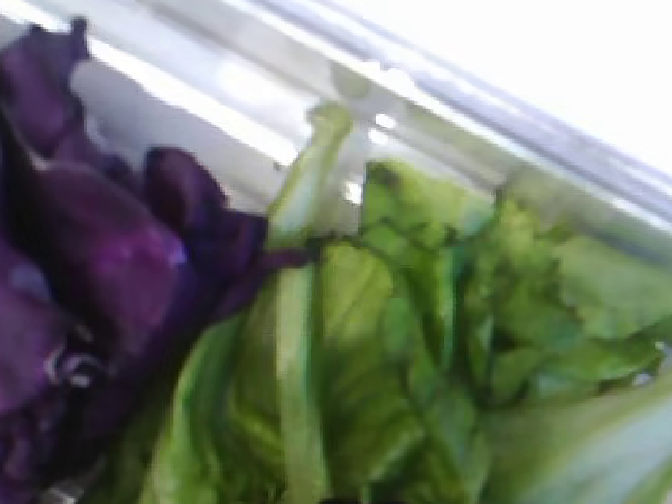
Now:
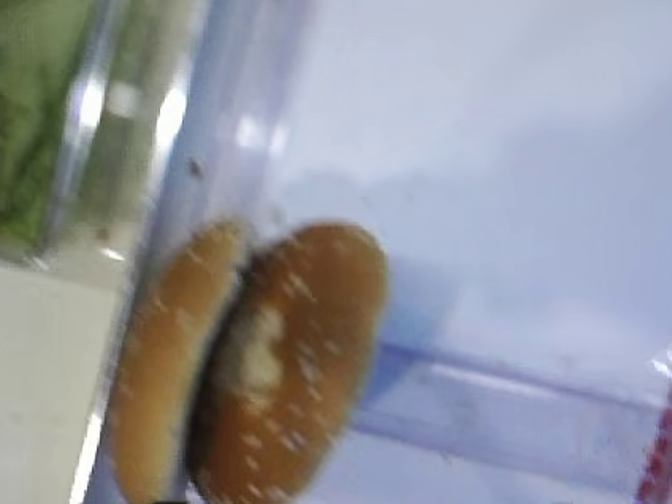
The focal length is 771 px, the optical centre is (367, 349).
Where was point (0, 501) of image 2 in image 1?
out of view
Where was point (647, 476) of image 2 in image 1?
out of view
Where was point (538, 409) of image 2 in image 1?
out of view
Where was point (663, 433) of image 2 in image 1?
out of view
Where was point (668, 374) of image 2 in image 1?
out of view
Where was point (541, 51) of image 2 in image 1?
out of view
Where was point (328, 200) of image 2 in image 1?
out of view
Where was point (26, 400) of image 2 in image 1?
out of view
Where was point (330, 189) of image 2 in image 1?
out of view
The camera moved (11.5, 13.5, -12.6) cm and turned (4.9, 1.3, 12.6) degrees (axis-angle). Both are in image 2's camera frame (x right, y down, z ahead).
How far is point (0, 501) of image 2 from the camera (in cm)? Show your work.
Same point in image 1: out of view, so can't triangulate
Estimated depth ≈ 28.4 cm
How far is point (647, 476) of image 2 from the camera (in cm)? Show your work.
Same point in image 1: out of view, so can't triangulate
Estimated depth ≈ 27.4 cm
